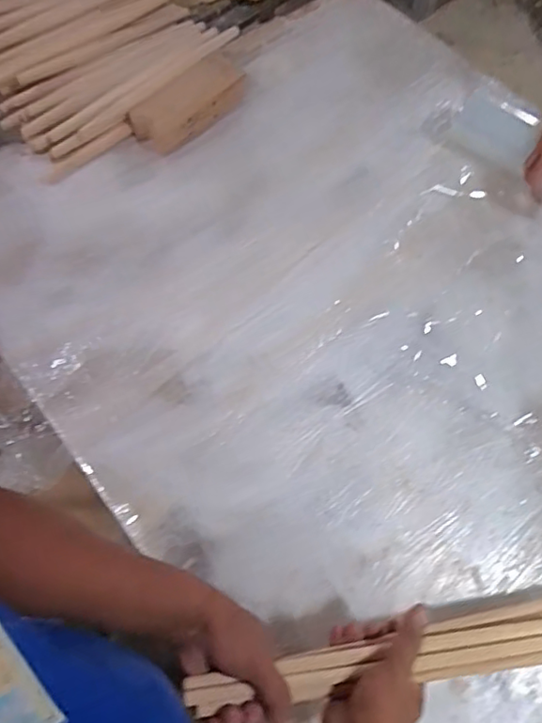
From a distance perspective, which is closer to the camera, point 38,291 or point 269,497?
point 269,497

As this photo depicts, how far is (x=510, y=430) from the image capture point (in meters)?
0.750

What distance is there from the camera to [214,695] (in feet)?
1.723

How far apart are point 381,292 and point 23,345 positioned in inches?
20.59

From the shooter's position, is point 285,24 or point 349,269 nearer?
point 349,269

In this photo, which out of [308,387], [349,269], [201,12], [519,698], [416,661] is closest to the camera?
[416,661]

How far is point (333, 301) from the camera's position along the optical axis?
838mm

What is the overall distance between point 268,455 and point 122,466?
0.188m

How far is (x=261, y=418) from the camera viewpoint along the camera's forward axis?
2.511 ft

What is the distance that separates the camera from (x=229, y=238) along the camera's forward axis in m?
0.885

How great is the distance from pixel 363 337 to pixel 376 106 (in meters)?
0.493

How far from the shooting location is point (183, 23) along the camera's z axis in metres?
1.028

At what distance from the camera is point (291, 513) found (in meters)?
0.712

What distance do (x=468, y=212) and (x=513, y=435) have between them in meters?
0.383

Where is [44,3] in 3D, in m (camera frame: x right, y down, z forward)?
(-0.396, -0.629, 0.956)

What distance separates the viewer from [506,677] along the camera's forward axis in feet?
2.092

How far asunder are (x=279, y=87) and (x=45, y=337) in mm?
635

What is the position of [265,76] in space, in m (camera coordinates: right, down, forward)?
(-0.010, -0.545, 1.035)

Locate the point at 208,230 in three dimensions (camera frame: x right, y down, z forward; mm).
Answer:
(-99, -210, 887)

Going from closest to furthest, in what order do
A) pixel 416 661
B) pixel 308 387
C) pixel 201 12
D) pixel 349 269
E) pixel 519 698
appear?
pixel 416 661
pixel 519 698
pixel 308 387
pixel 349 269
pixel 201 12

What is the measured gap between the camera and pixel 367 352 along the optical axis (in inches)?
31.70

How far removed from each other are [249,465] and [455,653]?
0.310 metres

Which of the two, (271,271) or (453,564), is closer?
(453,564)
